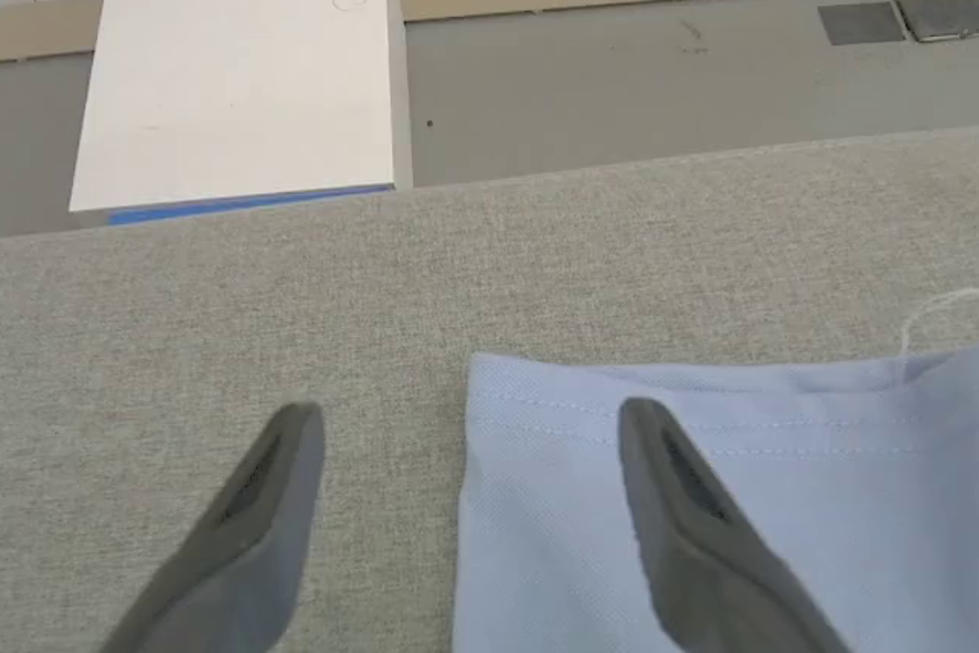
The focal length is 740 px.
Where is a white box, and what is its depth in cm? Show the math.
Position in the image: (244, 92)
Opposite edges: (91, 71), (402, 38)
Span in pixels = √((402 − 91)² + (71 − 38)²) = 313 px
Actual span ≈ 22.7 cm
Distance from the camera = focal length × actual span ÷ span in pixels = 740 × 22.7 ÷ 313 = 53.7 cm
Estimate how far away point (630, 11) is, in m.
0.729
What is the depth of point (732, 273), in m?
0.198
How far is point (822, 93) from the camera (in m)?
0.685
